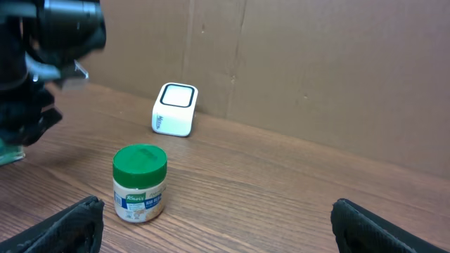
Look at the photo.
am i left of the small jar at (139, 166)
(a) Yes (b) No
(b) No
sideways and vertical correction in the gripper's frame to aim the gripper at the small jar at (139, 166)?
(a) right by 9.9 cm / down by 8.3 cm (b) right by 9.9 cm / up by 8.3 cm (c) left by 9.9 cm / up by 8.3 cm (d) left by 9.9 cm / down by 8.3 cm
(d) left by 9.9 cm / down by 8.3 cm
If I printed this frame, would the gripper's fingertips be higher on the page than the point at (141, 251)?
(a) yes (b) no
(a) yes
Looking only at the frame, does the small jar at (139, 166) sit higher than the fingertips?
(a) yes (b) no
(a) yes
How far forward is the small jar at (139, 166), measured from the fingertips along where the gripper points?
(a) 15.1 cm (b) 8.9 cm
(a) 15.1 cm
